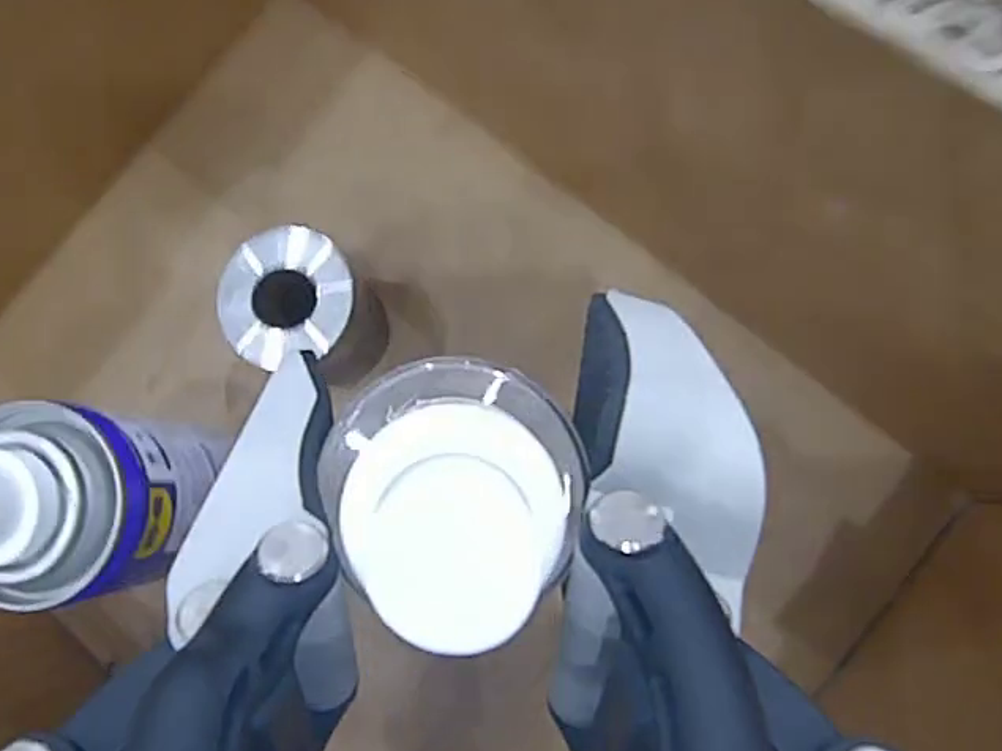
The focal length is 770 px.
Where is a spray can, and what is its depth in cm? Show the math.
Position in the image: (44, 505)
Edge pixels: (39, 611), (79, 405)
Span in pixels = sqrt((79 - 39)^2 + (611 - 405)^2) = 210 px
Real span: about 4.5 cm
Depth = focal length * real span / span in pixels = 770 * 4.5 / 210 = 16.5 cm
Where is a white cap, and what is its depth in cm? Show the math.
Position in the image: (452, 516)
Edge pixels: (395, 632), (505, 413)
Span in pixels = sqrt((505 - 395)^2 + (632 - 413)^2) = 245 px
Real span: about 2.7 cm
Depth = focal length * real span / span in pixels = 770 * 2.7 / 245 = 8.5 cm
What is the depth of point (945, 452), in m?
0.214
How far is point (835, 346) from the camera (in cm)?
20.8
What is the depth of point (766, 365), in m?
0.240
